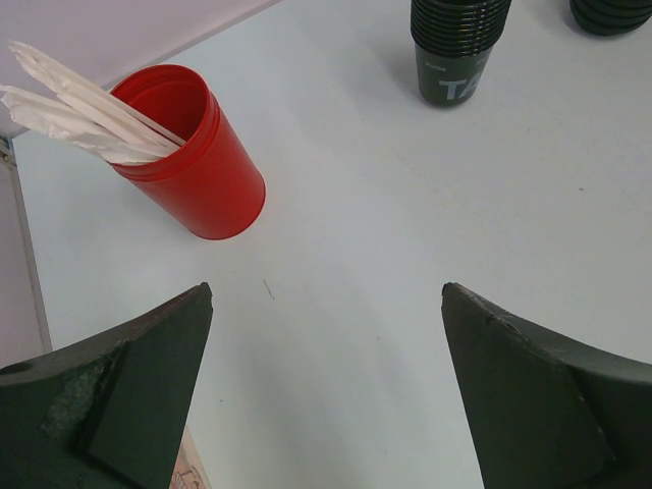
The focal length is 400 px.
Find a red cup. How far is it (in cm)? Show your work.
Pixel: (209, 185)
Edges: (130, 75), (226, 237)
Span in pixels = sqrt((226 - 130)^2 + (237 - 75)^2) = 188 px
Actual span: about 18.0 cm
Depth = focal length * actual span / span in pixels = 400 * 18.0 / 188 = 38.3 cm
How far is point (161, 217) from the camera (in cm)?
47.7
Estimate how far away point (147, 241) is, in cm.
46.8
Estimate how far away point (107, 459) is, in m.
0.080
